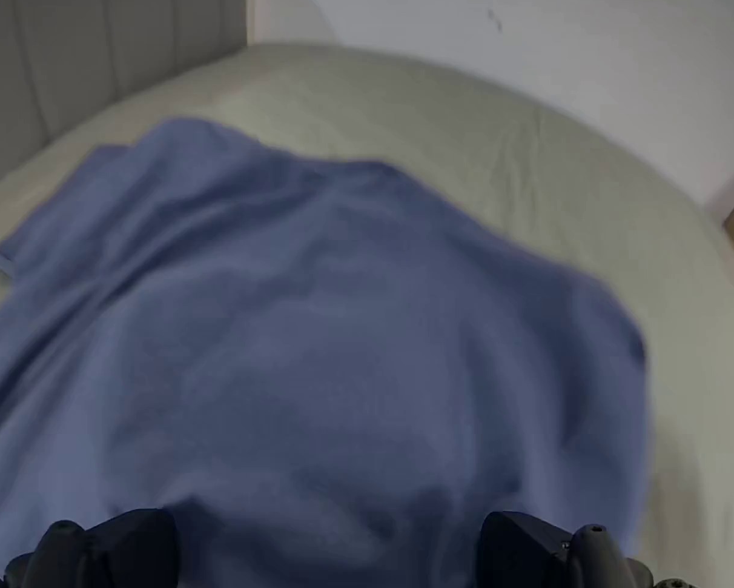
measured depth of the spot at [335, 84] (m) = 0.454
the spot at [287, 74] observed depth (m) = 0.476
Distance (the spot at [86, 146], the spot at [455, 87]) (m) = 0.598
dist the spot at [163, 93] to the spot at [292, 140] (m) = 0.294
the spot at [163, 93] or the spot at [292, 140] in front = spot at [292, 140]
